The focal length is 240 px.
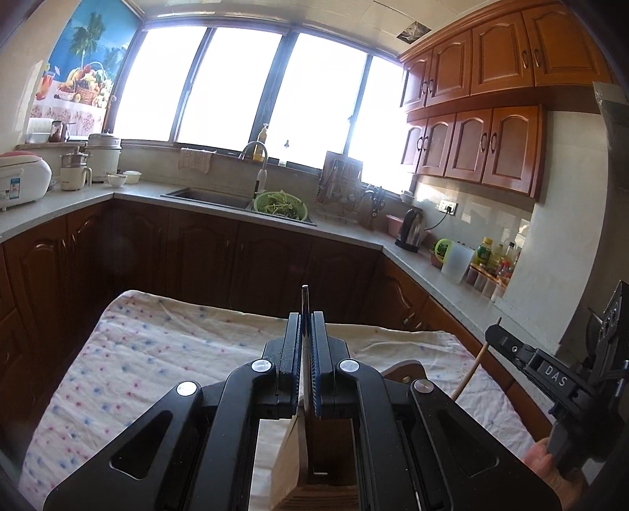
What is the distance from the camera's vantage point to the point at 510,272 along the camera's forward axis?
2.590ft

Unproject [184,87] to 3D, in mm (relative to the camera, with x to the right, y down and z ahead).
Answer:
(-903, -1307, 1357)

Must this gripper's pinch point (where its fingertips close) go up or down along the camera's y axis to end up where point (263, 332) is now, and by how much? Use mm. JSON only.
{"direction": "down", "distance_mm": 95}

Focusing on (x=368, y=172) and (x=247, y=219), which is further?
(x=368, y=172)

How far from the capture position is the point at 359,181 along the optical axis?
4.775ft

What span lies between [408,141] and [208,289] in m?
1.65

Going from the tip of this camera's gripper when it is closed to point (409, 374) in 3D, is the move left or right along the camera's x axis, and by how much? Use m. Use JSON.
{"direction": "right", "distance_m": 0.079}

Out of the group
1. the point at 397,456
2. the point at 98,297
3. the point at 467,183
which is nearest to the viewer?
the point at 397,456

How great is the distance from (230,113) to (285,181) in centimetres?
70.8

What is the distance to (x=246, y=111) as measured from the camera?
59.95 inches

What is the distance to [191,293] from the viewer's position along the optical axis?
1.16 m

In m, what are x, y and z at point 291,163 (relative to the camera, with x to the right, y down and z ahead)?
(-0.083, -0.667, 1.632)

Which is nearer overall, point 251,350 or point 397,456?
point 397,456

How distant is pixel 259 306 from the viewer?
1.24 m

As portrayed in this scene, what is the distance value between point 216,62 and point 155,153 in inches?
34.00

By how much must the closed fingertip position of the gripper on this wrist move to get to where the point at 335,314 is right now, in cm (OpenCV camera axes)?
(18.1, 27.3, 116.8)

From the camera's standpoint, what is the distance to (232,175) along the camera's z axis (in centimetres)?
147.9

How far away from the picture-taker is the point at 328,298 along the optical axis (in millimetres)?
1260

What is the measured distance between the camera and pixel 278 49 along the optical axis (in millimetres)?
1351

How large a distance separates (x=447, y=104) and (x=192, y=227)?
1.49m

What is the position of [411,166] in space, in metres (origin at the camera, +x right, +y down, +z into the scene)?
(0.743, -0.626, 1.455)

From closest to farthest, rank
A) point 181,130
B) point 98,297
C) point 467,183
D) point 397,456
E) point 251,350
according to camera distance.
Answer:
1. point 397,456
2. point 251,350
3. point 98,297
4. point 467,183
5. point 181,130

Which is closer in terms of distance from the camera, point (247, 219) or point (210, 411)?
point (210, 411)

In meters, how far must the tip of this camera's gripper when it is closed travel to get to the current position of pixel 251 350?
0.28

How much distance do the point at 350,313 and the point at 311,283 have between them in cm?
29.1

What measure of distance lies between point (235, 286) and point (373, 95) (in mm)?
1743

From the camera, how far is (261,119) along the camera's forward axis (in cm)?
154.0
